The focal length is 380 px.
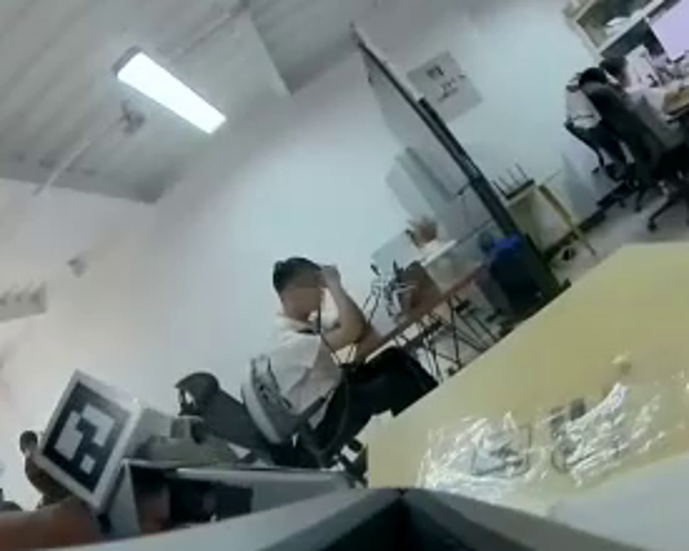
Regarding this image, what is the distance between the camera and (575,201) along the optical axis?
3066 millimetres

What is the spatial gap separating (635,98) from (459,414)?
2.40 meters

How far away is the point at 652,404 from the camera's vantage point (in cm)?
25.7

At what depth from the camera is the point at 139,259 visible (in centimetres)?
368.8

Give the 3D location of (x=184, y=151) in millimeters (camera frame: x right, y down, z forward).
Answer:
(-1578, -1208, 3592)

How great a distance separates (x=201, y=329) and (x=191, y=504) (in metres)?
3.67

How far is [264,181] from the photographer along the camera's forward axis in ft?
11.58

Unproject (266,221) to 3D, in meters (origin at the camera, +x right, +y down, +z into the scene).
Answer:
(-0.720, -0.498, 3.522)

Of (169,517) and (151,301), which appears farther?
(151,301)

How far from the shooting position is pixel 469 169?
1368 millimetres

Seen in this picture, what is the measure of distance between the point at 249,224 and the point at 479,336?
2285 millimetres

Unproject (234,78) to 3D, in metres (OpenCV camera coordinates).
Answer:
(-0.964, -1.660, 3.056)

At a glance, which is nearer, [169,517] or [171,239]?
[169,517]

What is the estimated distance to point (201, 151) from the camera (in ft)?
11.80

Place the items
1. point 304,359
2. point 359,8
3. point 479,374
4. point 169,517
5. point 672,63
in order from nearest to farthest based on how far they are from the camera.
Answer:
point 169,517 → point 479,374 → point 304,359 → point 672,63 → point 359,8

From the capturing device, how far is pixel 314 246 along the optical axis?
346.5 cm

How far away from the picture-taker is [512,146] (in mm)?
3108

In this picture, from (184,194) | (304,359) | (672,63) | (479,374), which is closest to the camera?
(479,374)

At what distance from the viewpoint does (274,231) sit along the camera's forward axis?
351.2 centimetres

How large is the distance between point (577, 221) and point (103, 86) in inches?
151.53

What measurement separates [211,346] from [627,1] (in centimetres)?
545.9

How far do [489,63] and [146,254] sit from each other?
3.76 metres

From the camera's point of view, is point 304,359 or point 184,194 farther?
point 184,194
